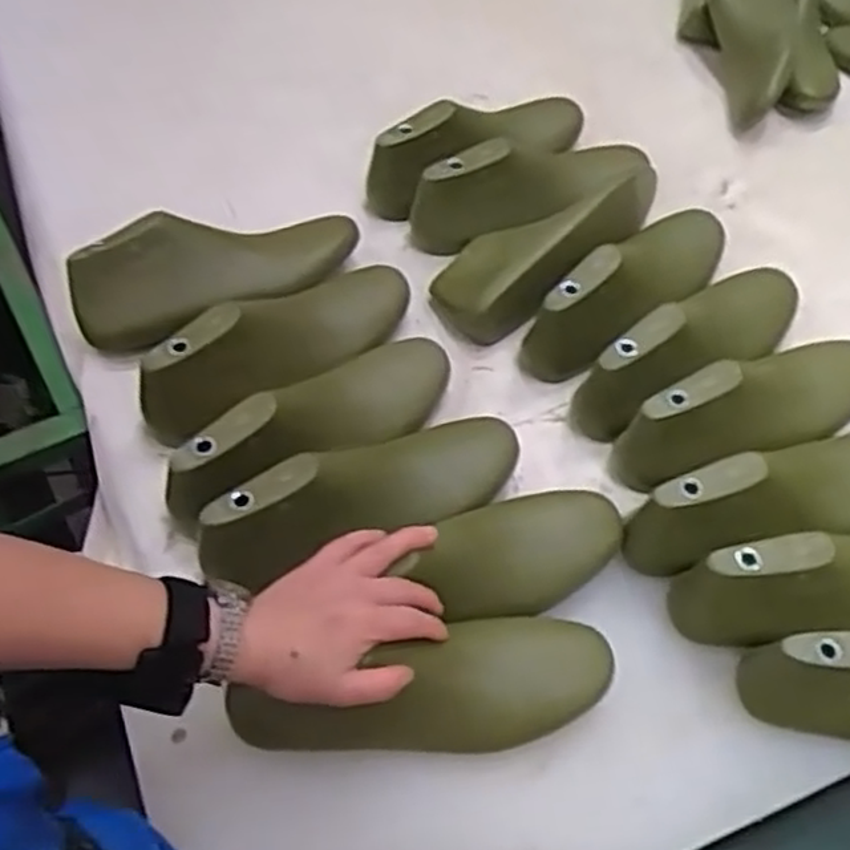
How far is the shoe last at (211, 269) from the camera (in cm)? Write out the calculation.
Edge pixels: (77, 322), (352, 220)
Real size ≈ 25.4 cm
Apparent size = √((352 - 77)² + (322 - 220)²) = 293 px
Focal length ≈ 910 px
Distance = focal length × real size / apparent size = 910 × 25.4 / 293 = 78.9 cm
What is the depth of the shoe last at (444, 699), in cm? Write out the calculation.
Edge pixels: (230, 721), (613, 667)
Real size ≈ 25.4 cm
Apparent size = √((613 - 230)² + (721 - 667)²) = 387 px
Distance = focal length × real size / apparent size = 910 × 25.4 / 387 = 59.7 cm
